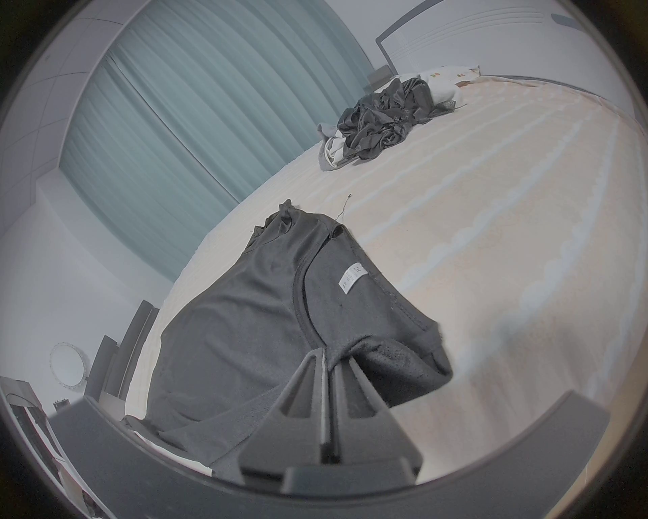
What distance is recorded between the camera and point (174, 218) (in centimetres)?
153.1

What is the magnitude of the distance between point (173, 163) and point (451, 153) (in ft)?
6.637

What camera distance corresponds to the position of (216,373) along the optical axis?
18.7 centimetres

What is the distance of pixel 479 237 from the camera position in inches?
4.63

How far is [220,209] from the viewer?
158.1 cm

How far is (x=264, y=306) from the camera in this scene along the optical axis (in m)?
0.219

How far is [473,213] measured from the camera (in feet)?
0.437

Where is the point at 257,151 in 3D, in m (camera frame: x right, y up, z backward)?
(-0.577, 0.934, -1.310)

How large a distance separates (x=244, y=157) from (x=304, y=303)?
1.622m

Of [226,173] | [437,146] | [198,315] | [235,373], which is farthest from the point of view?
[226,173]

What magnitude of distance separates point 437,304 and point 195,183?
1.972 meters

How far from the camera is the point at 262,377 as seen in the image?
0.491ft

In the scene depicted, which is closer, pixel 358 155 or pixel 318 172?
pixel 358 155

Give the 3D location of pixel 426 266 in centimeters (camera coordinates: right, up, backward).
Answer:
(8.7, -0.6, -13.6)

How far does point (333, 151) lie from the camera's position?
39.9 cm

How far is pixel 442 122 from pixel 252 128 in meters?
1.469

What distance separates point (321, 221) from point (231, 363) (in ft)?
0.774

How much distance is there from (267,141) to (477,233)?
5.354 feet

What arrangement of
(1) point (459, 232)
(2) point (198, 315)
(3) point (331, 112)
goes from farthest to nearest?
(3) point (331, 112), (2) point (198, 315), (1) point (459, 232)

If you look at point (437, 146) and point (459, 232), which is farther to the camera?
point (437, 146)

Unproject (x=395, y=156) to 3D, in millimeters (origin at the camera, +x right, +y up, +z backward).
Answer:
(137, 196, -292)

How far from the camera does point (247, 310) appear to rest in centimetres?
23.5

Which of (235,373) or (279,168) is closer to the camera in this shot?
(235,373)
